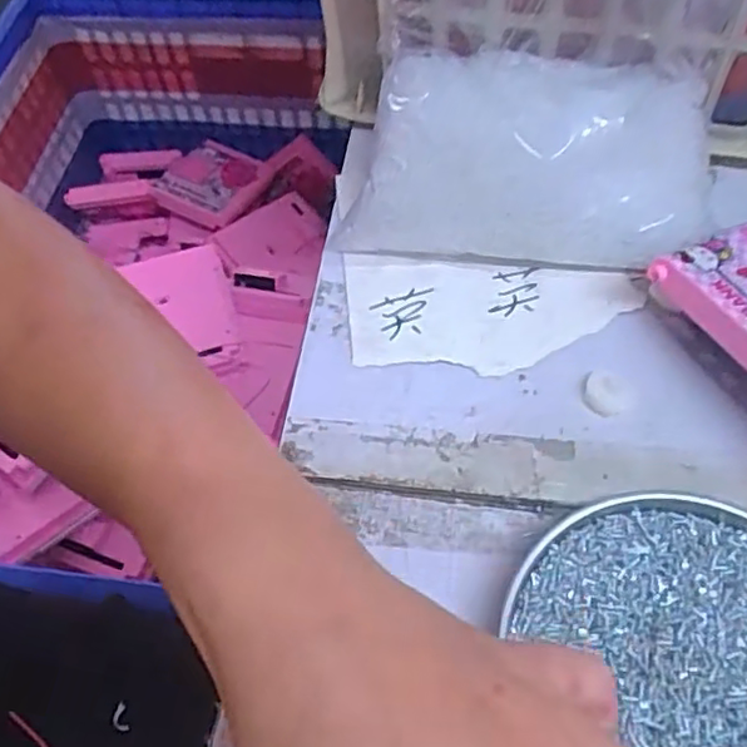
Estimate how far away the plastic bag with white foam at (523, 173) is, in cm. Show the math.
Edge pixels: (373, 152), (709, 175)
Real span ≈ 17.2 cm
Apparent span = √((709 − 373)² + (175 − 152)²) = 337 px
Focal length ≈ 760 px
Distance = focal length × real span ÷ apparent span = 760 × 17.2 ÷ 337 = 38.8 cm
